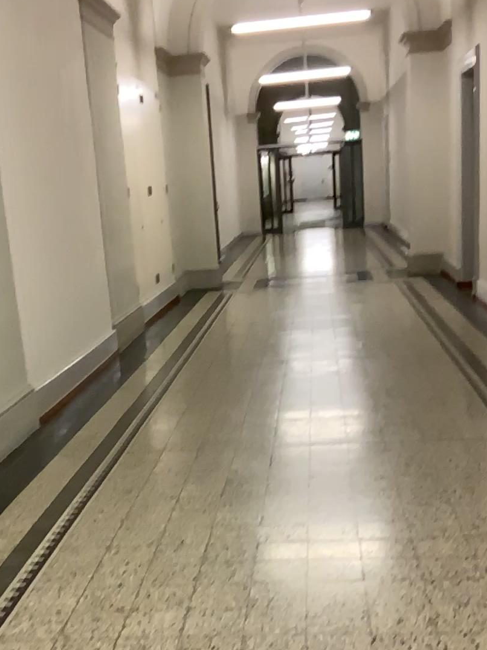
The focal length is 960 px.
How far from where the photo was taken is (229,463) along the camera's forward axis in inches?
190

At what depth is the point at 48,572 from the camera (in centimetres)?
357

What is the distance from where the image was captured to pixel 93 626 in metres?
3.09

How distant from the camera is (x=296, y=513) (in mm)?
4075

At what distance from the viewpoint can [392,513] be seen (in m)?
4.03

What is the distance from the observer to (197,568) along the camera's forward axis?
354 centimetres

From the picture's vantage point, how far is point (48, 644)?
2974 millimetres

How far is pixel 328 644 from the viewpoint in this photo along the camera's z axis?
2887mm
